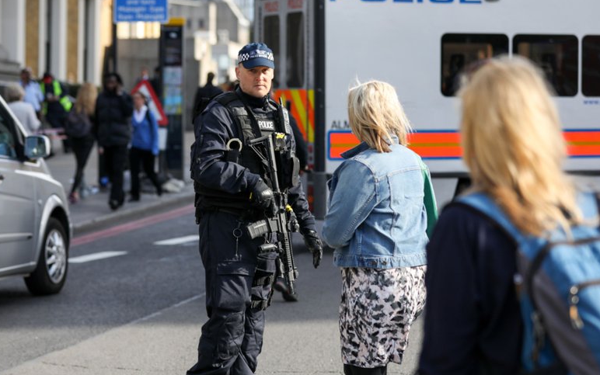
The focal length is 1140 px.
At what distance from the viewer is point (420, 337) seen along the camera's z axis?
25.2 ft

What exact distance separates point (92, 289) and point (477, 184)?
7.81 metres

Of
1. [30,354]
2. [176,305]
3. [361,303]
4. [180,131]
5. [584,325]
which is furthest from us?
[180,131]

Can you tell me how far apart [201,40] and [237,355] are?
63512 mm

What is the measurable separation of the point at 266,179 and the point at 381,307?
118 cm

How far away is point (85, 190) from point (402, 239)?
14.1m

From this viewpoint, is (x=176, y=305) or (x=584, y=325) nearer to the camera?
(x=584, y=325)

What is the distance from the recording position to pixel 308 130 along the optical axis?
11.3m

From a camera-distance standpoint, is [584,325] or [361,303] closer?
[584,325]

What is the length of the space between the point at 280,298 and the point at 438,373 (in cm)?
694

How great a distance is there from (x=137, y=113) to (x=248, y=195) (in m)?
11.8

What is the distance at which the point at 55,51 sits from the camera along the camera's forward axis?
41413mm

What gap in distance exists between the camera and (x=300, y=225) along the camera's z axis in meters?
5.39

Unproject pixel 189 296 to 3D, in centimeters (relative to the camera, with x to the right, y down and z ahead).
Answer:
(-92, 90, 946)

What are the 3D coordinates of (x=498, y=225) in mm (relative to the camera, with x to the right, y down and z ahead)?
(408, 78, 2353)

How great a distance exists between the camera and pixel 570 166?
11877mm

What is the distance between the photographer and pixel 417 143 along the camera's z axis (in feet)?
37.3

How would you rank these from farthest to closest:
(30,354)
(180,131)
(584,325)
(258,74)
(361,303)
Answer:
(180,131), (30,354), (258,74), (361,303), (584,325)

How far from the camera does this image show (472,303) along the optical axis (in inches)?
93.6

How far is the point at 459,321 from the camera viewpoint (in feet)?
7.85

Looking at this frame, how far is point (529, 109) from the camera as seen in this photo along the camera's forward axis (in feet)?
7.69

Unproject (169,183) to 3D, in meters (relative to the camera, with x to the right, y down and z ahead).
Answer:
(-2.12, -0.06, 18.56)

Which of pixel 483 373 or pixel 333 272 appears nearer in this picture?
pixel 483 373
